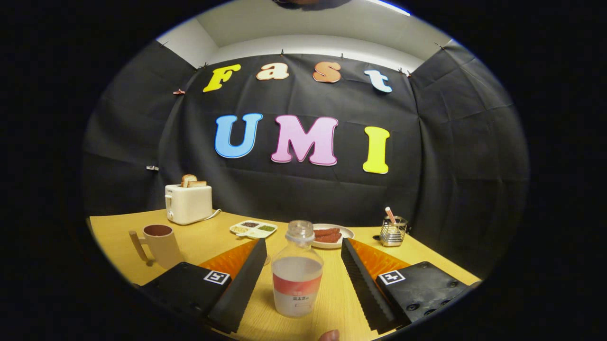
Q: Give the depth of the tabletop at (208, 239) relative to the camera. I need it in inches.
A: 14.7 inches
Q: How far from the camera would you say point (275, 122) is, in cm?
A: 81.3 centimetres
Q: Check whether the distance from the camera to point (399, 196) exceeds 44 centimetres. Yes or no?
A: yes
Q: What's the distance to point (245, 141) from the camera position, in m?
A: 0.817 metres
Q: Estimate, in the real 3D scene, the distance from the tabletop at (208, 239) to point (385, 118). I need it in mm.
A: 1084 millimetres
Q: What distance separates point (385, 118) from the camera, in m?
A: 0.795 metres
